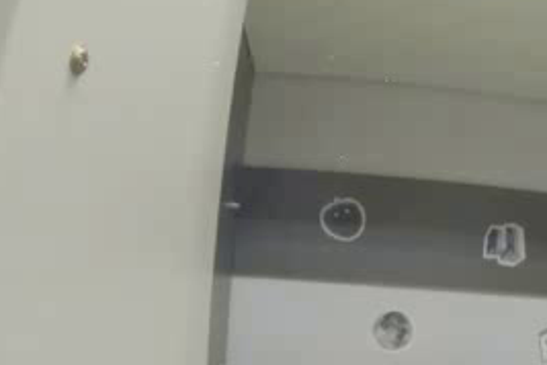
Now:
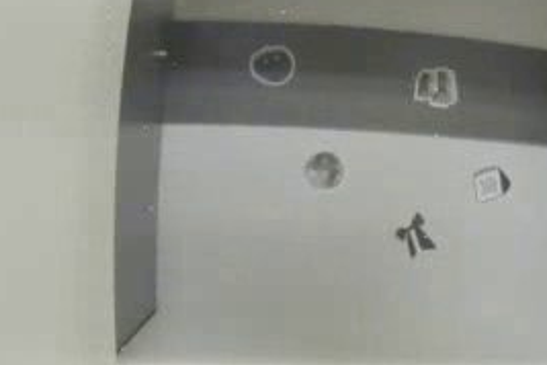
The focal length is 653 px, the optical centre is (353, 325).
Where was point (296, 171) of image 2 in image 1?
[365, 330]
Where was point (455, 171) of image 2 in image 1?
[521, 330]
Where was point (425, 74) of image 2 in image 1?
[493, 231]
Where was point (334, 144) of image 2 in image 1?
[403, 303]
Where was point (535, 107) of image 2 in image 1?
out of view
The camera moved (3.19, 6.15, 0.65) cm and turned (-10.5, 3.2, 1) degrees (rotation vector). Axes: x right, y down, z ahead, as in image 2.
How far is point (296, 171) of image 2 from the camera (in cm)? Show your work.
Same point in image 1: (365, 330)
Lens distortion: too large to triangulate
Estimated depth ≈ 63.9 cm
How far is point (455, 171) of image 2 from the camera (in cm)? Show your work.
Same point in image 1: (521, 330)
Lens distortion: too large to triangulate
Estimated depth ≈ 65.0 cm
